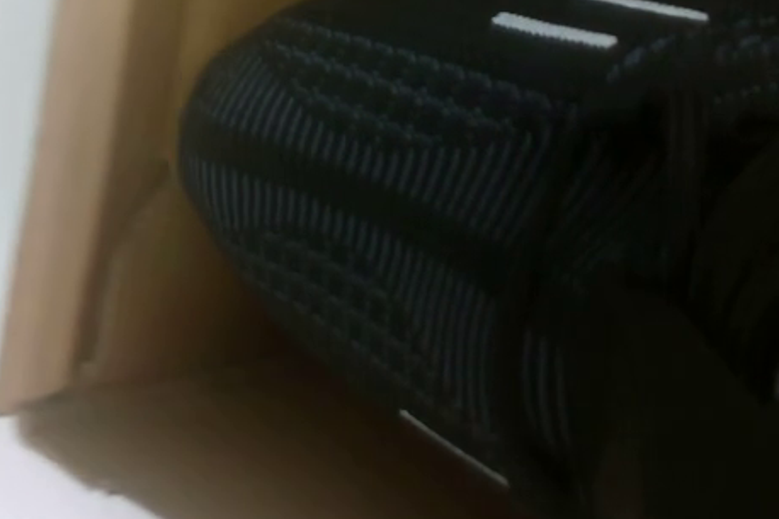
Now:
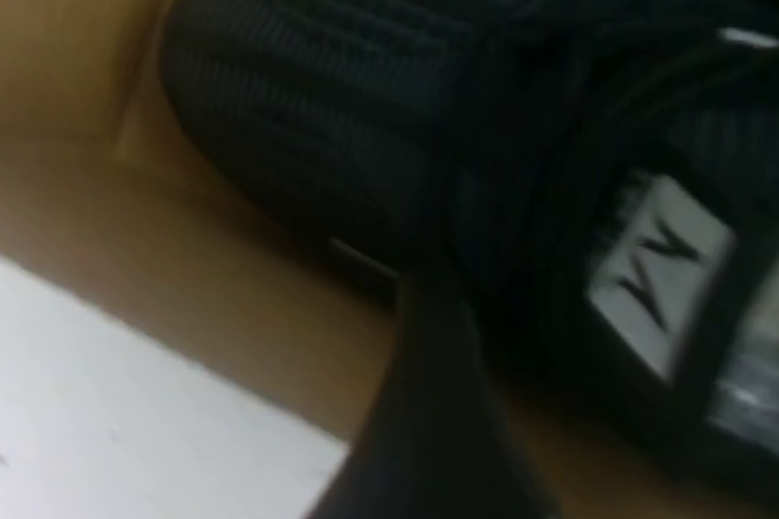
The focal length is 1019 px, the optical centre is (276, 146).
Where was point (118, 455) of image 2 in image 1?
out of view
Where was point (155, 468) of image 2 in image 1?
out of view
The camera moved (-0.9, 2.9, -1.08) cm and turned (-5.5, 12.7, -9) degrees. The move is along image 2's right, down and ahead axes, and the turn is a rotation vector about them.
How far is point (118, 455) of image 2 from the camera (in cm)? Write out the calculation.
In image 1: out of view, so can't triangulate
Depth ≈ 33.9 cm
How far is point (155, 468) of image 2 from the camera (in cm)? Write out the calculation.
In image 1: out of view, so can't triangulate
Depth ≈ 33.2 cm
